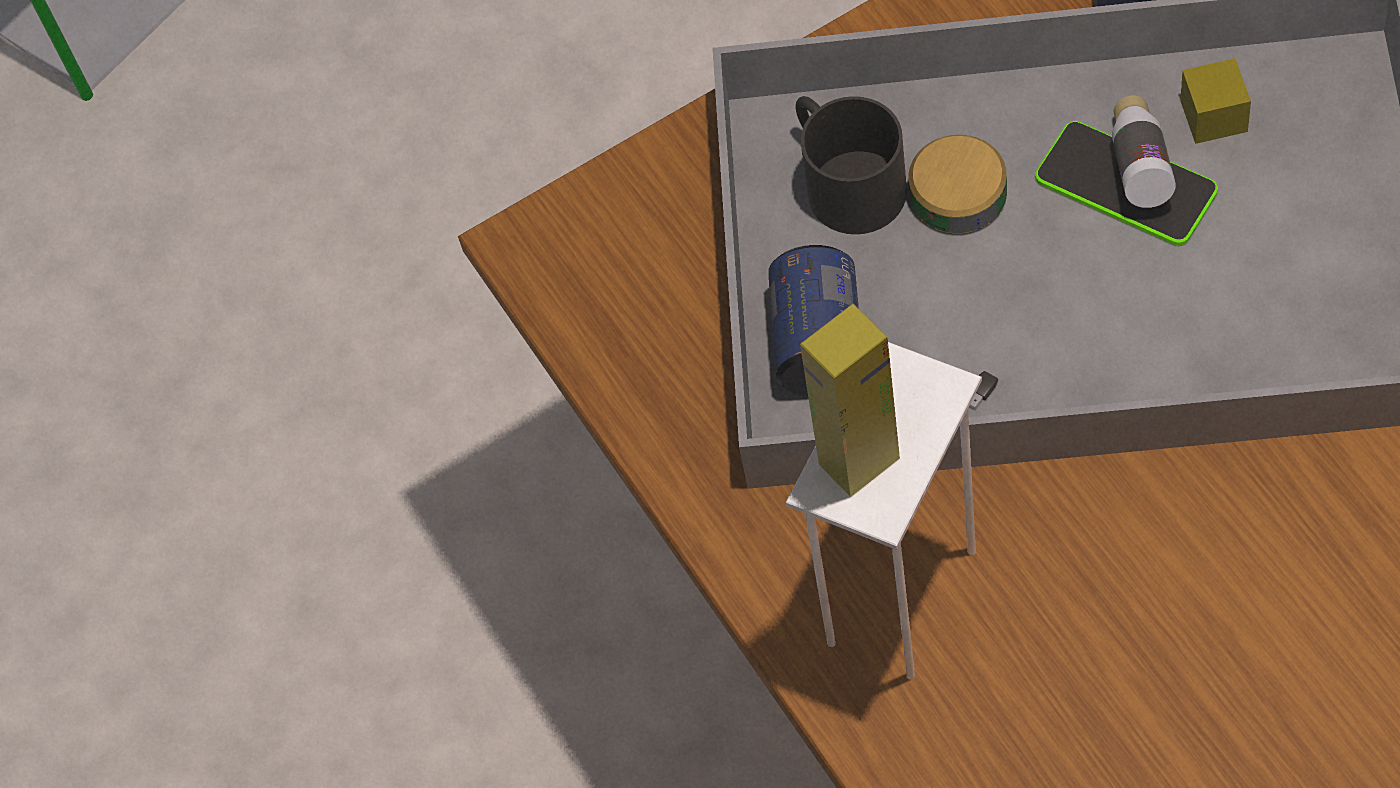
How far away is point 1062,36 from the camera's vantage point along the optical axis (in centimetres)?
251.5

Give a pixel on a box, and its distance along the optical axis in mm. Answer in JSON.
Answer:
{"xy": [851, 399], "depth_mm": 1946}

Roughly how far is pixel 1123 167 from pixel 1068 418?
0.833ft

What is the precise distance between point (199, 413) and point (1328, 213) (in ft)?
4.49

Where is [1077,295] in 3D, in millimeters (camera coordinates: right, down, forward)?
(323, -84, 2436)

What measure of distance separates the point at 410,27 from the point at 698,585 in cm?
130.3

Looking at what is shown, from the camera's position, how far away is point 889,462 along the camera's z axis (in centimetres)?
206.3

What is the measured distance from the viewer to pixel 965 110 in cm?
254.0

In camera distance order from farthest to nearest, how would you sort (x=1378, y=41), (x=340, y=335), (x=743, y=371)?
(x=340, y=335), (x=1378, y=41), (x=743, y=371)

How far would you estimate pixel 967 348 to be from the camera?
2.42 meters

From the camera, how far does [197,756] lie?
119.21 inches

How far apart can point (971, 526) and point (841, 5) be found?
1260 millimetres

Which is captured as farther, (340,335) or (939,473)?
(340,335)

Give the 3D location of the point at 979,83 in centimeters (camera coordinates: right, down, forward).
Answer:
(25.0, -27.8, 255.2)

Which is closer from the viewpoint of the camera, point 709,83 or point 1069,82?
point 1069,82

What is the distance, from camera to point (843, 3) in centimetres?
341.0

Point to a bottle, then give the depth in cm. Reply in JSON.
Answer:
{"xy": [1141, 154], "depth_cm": 242.0}

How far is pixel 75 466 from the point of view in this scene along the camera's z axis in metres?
3.22

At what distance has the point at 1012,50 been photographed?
8.299 feet
